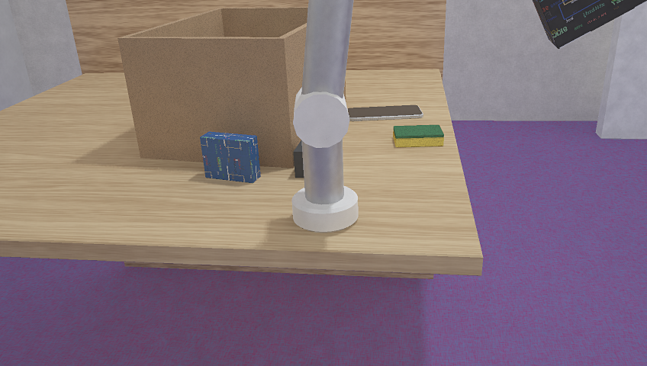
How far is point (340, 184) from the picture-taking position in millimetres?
745

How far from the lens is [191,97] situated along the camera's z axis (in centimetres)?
95.0

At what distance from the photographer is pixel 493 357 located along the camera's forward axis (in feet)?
5.001

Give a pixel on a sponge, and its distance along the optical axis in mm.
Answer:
(418, 136), 1012 mm

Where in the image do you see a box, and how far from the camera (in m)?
(230, 156), 0.896 m

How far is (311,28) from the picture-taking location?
2.160ft

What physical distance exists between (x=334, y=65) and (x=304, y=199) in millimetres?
192

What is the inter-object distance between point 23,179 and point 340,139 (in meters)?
0.607

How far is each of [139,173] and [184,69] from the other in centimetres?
19.8

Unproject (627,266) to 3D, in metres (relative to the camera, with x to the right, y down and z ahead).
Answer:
(1.043, 0.287, 1.896)

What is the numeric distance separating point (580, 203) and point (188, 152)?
6.193 ft

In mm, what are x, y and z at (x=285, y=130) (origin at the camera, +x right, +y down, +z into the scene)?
(-63, -89, 928)

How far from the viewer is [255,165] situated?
0.905 metres

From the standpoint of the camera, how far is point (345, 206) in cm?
73.7

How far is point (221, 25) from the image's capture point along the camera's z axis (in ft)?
4.220

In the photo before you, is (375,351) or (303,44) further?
(375,351)

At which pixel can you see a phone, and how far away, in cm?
[384,113], 119.4 cm

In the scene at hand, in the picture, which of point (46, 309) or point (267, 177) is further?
point (46, 309)

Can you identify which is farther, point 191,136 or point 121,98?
point 121,98

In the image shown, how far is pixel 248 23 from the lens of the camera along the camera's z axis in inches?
50.18
